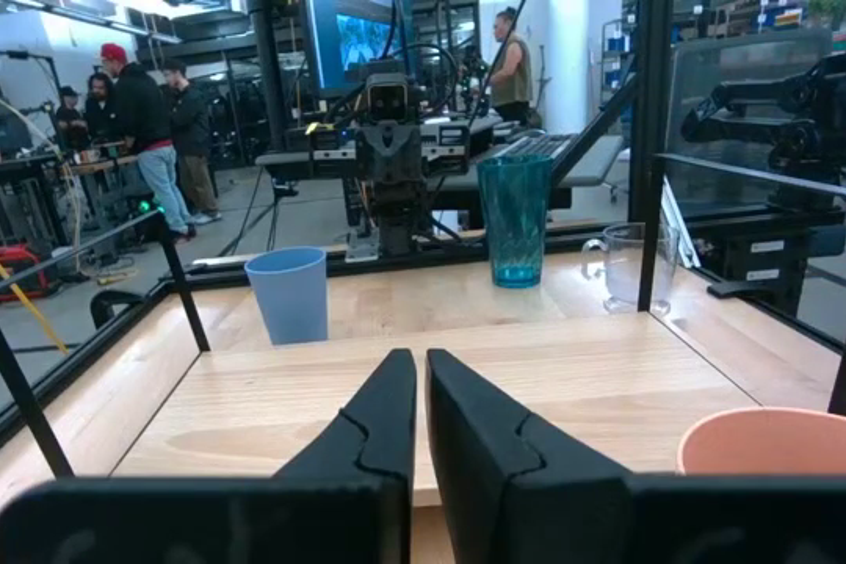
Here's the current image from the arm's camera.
Split the photo with one vertical cut so the blue cup at pixel 287,273 and the orange cup at pixel 754,439 land in different parts: is the blue cup at pixel 287,273 in the right or left part?
left

To touch the blue cup at pixel 287,273, would the camera have to travel farther than the orange cup at pixel 754,439 is from it?
yes

If a background remover erased everything farther away than the nearer of the orange cup at pixel 754,439 and the blue cup at pixel 287,273, would the orange cup at pixel 754,439 be erased?
no

If the blue cup at pixel 287,273 is nudged a bit to the right in the camera view, does the horizontal gap between it and the orange cup at pixel 754,439 shrink?
yes

